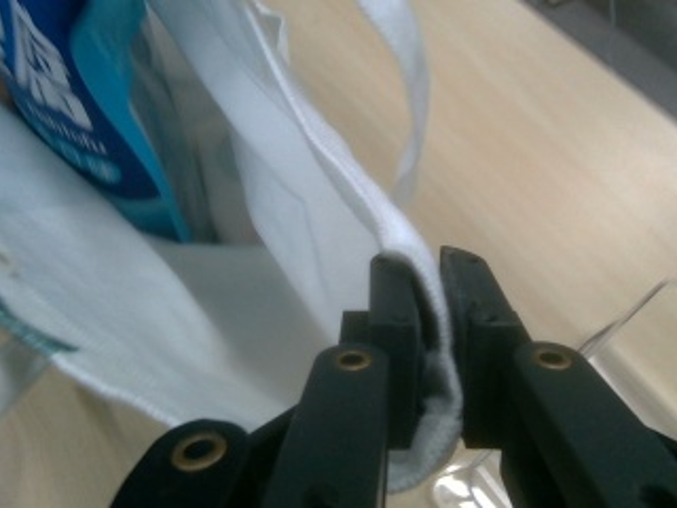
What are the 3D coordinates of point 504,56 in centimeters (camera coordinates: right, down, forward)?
(15.5, -18.5, 41.6)

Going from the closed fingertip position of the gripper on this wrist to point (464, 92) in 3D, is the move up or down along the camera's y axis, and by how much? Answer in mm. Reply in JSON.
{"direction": "up", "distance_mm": 149}

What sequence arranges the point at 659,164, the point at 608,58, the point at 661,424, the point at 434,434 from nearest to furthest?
the point at 434,434 → the point at 661,424 → the point at 659,164 → the point at 608,58

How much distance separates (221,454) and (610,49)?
6.471 ft

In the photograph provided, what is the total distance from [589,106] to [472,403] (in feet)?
1.326

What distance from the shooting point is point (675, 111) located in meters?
1.449

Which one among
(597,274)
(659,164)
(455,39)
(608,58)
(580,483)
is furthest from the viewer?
(608,58)

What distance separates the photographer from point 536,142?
0.366 metres

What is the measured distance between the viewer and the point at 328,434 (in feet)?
0.185

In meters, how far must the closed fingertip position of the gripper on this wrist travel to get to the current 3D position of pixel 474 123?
0.300

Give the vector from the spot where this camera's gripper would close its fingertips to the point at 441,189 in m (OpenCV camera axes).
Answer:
(0.057, -0.056, 0.224)

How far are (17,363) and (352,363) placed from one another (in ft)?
0.853

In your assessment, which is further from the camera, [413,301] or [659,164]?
[659,164]

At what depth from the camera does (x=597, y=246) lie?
0.321 meters

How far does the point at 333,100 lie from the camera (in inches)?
14.62

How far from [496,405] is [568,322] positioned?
0.248 meters

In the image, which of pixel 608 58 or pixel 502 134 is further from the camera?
pixel 608 58

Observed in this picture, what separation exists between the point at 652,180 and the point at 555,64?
143 mm

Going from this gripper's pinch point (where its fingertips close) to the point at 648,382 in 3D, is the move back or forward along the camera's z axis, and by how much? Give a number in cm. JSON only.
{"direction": "forward", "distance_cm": 16.3}

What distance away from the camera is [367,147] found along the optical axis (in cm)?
34.9

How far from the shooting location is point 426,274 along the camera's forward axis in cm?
9.4

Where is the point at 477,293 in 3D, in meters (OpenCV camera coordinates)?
(0.027, 0.008, 0.086)

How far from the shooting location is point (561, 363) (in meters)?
0.068

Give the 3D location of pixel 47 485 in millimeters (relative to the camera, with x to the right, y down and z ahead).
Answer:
(-139, 112, 232)

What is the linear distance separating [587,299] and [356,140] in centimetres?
20.2

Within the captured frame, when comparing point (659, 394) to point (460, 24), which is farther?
point (460, 24)

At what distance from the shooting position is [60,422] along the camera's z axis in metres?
0.246
